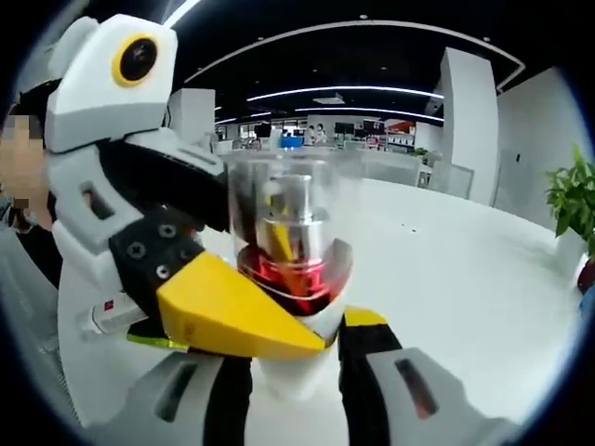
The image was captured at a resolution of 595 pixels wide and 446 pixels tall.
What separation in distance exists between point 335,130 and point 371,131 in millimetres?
1007

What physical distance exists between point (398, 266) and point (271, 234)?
270mm

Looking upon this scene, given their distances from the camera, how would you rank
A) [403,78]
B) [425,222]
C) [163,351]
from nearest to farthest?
[163,351]
[425,222]
[403,78]

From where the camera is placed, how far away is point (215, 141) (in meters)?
3.554

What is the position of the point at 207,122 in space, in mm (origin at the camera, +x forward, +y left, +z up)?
(4168, 2250, 2573)

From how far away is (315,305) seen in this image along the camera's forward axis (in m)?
0.062

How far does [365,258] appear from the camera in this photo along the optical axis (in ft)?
0.947

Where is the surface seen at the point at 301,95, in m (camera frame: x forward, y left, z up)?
(4.648, -0.167, 3.574)

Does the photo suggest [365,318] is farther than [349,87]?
No

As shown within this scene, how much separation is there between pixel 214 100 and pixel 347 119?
3.669 metres

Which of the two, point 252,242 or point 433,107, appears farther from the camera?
point 433,107

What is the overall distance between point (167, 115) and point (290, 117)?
336.8cm

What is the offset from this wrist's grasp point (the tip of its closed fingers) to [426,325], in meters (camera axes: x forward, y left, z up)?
(0.030, -0.133, -0.059)

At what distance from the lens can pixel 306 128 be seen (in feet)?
16.622

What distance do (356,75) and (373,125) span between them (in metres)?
1.474

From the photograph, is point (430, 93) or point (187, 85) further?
point (187, 85)

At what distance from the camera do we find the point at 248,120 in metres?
5.018

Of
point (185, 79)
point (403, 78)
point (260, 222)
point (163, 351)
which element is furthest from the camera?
point (185, 79)

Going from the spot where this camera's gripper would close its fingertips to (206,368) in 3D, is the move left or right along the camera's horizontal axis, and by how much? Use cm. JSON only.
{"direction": "left", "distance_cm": 4.5}

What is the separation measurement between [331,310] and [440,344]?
0.176 m

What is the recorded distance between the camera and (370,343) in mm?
67

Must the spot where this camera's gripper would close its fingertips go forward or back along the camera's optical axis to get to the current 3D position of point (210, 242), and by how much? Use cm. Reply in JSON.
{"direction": "forward", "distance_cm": 21.0}

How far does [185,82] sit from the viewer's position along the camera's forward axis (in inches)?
125.45

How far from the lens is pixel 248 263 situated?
0.067 m

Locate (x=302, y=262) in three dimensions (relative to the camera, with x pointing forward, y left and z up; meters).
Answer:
(0.060, -0.002, -0.012)

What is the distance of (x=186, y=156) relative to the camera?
0.289 ft

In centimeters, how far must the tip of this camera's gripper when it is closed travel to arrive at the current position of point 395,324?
11.7
